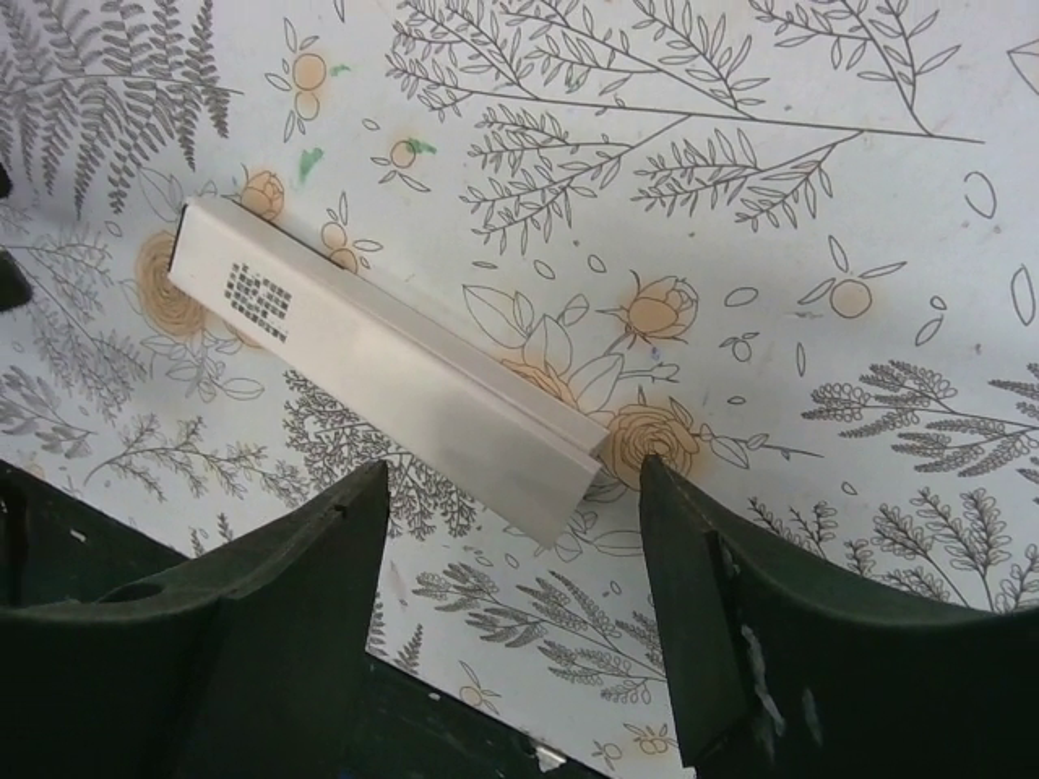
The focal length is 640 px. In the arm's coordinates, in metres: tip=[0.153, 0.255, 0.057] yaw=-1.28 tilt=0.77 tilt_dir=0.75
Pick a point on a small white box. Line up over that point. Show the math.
Small white box: pixel (499, 437)
Going straight down, the gripper lands at: (541, 458)
Offset right in the image ≈ -0.012 m
Offset up in the image ≈ 0.004 m
Image right, in the arm's axes = (cos(yaw), sin(yaw)) = (cos(-1.28), sin(-1.28)) = (0.287, -0.958)
Image up, in the arm's axes = (-sin(yaw), cos(yaw)) = (0.958, 0.287)
Move = offset right * image right + offset up * image up = -0.012 * (0.287, -0.958) + 0.004 * (0.958, 0.287) = (0.000, 0.013) m
Target = tip + move = (0.153, 0.255) + (0.000, 0.013) = (0.153, 0.268) m
Distance to move = sqrt(0.000^2 + 0.013^2) = 0.013 m
Lined up before moving (within 0.02 m)? 0.013 < 0.02, so yes
